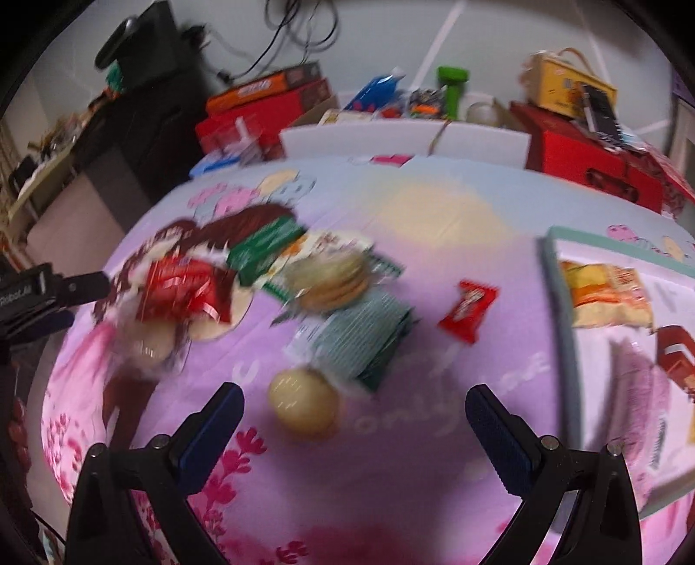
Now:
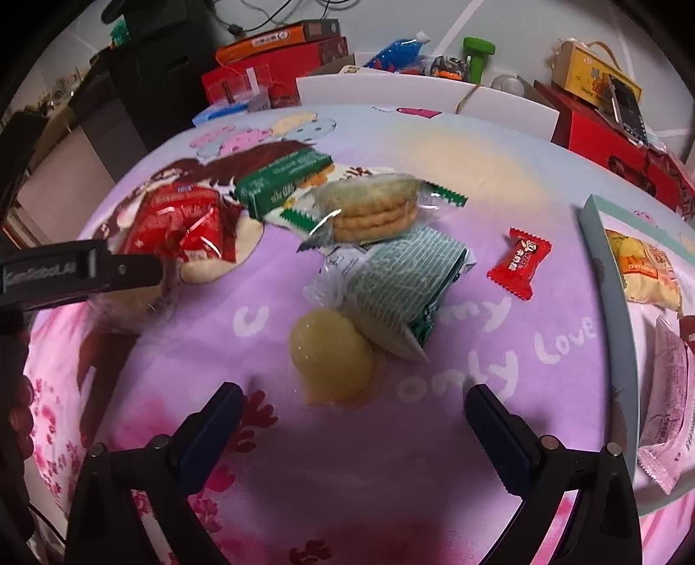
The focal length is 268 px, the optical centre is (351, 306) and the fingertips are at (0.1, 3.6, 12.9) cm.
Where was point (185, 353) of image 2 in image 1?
[196, 398]
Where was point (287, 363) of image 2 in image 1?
[273, 406]
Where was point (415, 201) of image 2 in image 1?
[363, 275]
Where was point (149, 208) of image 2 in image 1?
[157, 277]
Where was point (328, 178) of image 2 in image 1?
[302, 248]
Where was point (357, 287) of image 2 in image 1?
[318, 349]
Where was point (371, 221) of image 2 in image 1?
[327, 297]
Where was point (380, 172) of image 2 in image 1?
[344, 240]
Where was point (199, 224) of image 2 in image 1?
[200, 293]
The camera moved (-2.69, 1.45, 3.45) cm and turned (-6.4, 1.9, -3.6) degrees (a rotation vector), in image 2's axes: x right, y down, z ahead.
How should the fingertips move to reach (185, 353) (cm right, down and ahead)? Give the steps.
In image 1: (196, 398)
Lens distortion: too large to triangulate
Estimated depth ≈ 13.3 cm
Right of the camera ≈ -9.8 cm
Down from the camera ≈ 2.8 cm
Offset = (right, down, depth) − fingertips = (-9.8, 2.8, 13.3) − (0.1, 3.6, 12.9) = (-9.9, -0.8, 0.4) cm
Between the fingers? no
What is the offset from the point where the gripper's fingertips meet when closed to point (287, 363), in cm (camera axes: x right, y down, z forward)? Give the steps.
In image 1: (273, 406)
Lens distortion: too large to triangulate
Estimated depth ≈ 12.6 cm
Right of the camera ≈ -3.1 cm
Down from the camera ≈ 2.8 cm
Offset = (right, down, depth) − fingertips = (-3.1, 2.8, 12.6) − (0.1, 3.6, 12.9) = (-3.2, -0.8, -0.3) cm
Between the fingers? maybe
